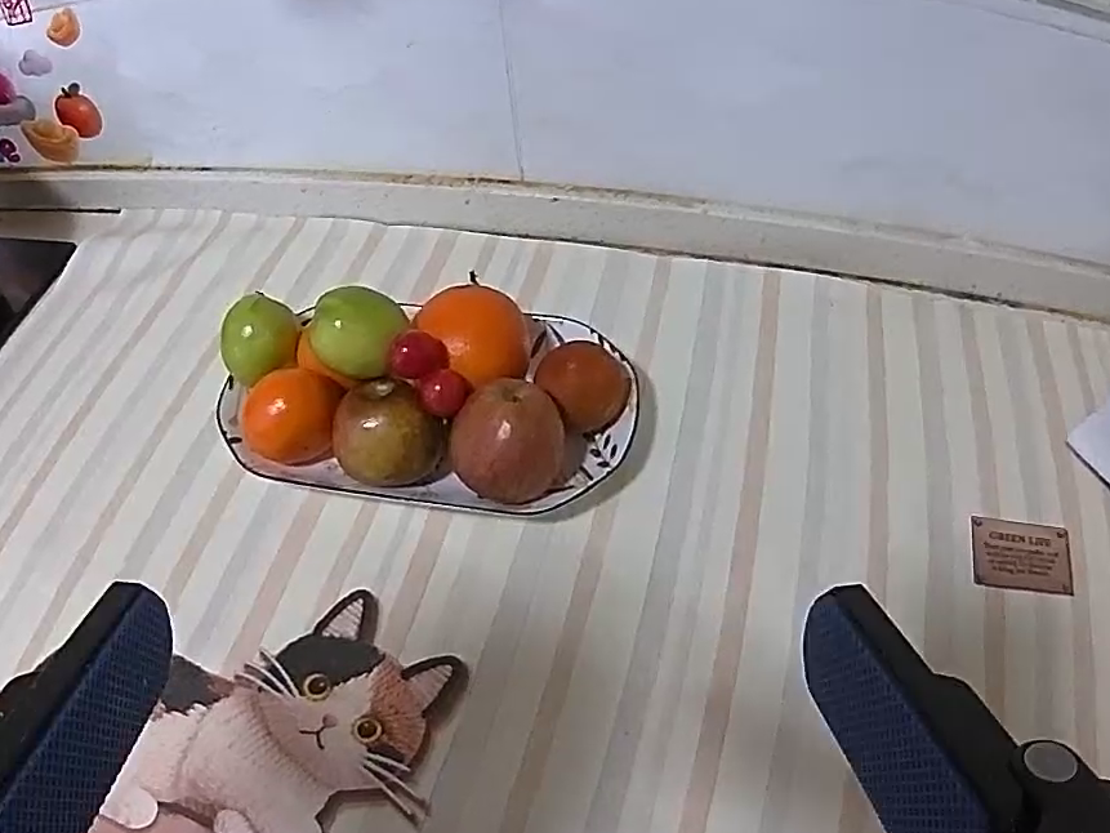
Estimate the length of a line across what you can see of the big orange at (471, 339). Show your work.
Physical span ≈ 5.5 cm
Endpoints: (448, 361), (514, 303)
Span in the image = √((514 - 448)² + (361 - 303)²) = 88 px
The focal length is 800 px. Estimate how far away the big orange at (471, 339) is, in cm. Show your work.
Depth = focal length × physical span / span in the image = 800 × 5.5 / 88 = 50.0 cm
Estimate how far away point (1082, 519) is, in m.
0.404
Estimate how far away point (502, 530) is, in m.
0.462
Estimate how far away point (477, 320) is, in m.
0.471
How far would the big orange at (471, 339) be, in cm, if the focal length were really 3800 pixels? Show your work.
Depth = focal length × physical span / span in the image = 3800 × 5.5 / 88 = 237.5 cm
